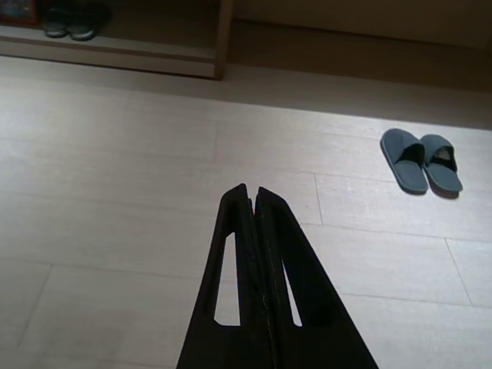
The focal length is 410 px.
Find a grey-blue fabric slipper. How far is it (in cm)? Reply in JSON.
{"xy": [440, 161], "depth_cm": 120.1}
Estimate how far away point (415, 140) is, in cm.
118.8
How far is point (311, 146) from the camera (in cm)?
123.5
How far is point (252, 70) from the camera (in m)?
1.513
